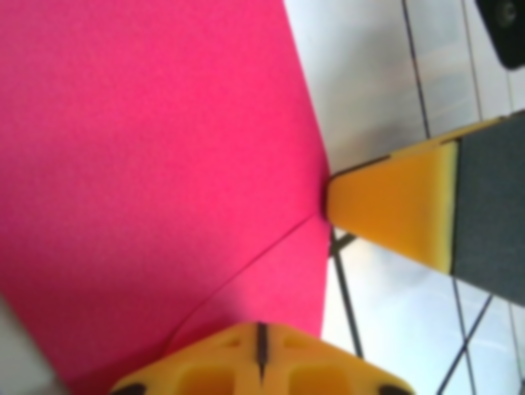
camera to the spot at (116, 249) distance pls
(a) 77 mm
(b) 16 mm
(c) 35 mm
a
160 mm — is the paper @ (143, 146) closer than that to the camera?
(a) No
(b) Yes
b
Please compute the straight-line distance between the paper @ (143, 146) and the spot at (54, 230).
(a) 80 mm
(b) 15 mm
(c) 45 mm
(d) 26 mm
d
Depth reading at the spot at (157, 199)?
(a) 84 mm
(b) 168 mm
a
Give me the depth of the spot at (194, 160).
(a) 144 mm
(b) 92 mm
b
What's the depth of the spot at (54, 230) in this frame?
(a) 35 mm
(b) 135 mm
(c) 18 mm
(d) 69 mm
d
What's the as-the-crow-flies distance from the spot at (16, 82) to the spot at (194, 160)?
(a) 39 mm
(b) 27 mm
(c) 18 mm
a
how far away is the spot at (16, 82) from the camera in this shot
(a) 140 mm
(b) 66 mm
b
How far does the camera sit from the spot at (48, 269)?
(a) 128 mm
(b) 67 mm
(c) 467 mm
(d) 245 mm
b
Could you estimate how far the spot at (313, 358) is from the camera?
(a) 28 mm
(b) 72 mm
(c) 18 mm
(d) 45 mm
b
